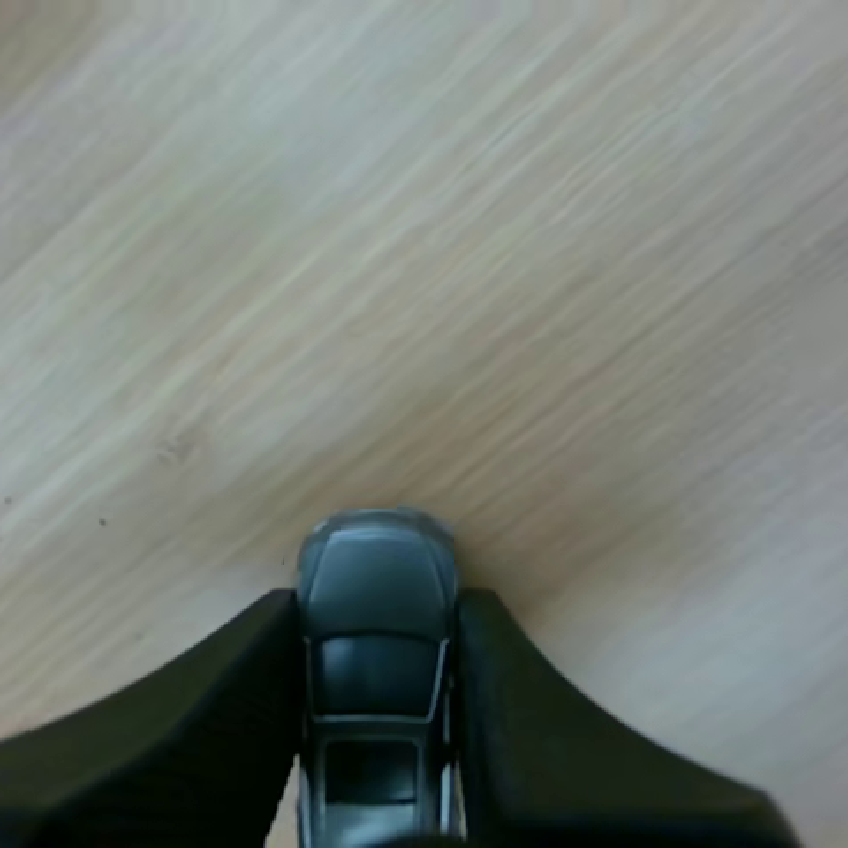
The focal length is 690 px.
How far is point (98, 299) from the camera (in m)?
0.120
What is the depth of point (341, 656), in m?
0.105
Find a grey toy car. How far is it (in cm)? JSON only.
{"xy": [378, 656], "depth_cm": 10.5}
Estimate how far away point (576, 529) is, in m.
0.122
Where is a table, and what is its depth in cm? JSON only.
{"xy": [596, 265], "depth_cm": 11.7}
